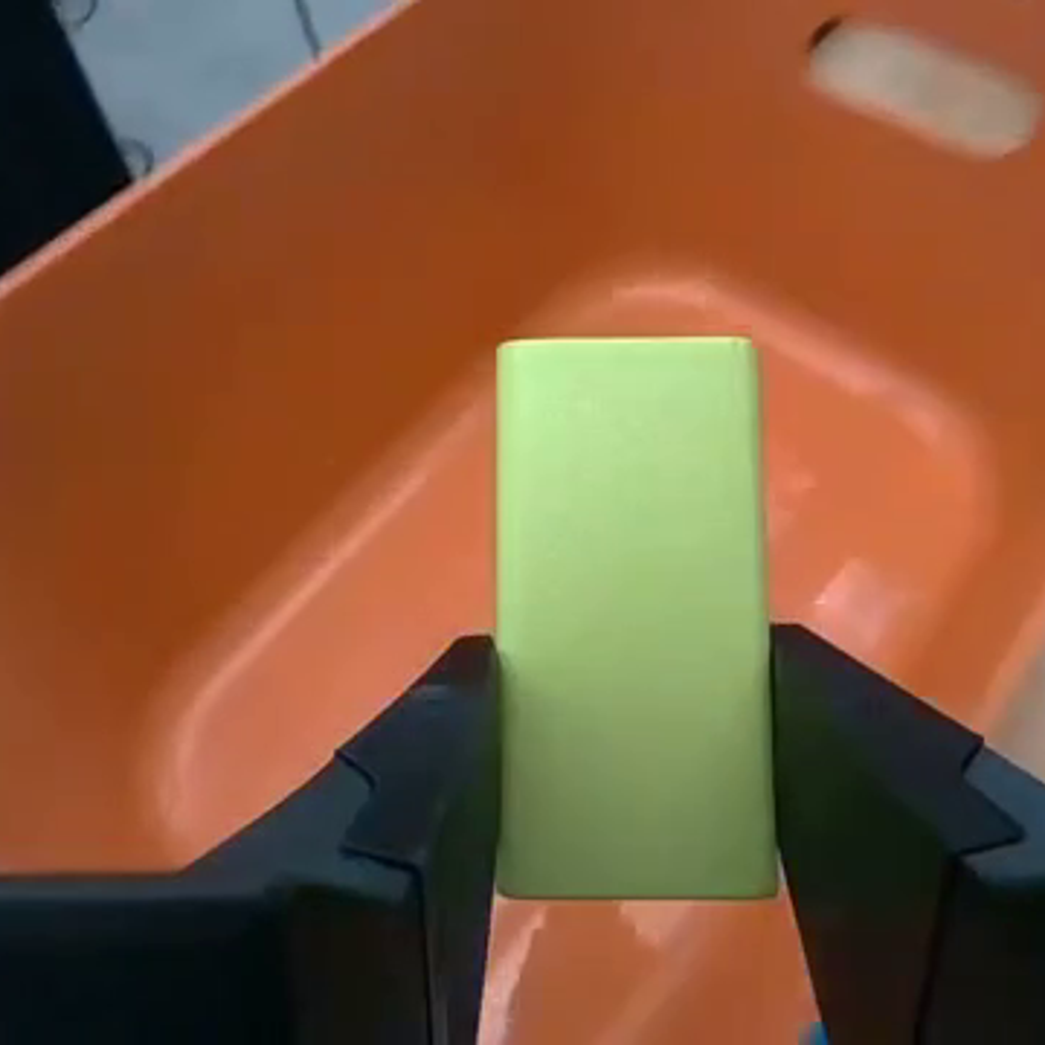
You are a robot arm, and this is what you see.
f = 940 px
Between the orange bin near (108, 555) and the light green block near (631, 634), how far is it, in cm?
Best guess: 17.1 centimeters.

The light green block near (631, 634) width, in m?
0.028 meters, roughly.

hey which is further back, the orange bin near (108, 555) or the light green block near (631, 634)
The orange bin lies farther out.

